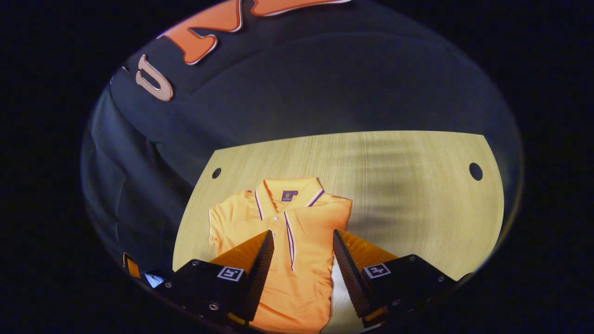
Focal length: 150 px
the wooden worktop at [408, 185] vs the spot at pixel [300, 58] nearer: The spot at pixel [300, 58]
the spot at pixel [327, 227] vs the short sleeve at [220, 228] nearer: The spot at pixel [327, 227]
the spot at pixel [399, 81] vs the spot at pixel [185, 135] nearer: The spot at pixel [399, 81]
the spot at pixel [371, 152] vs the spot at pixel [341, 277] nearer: The spot at pixel [341, 277]
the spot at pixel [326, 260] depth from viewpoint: 21.4 cm
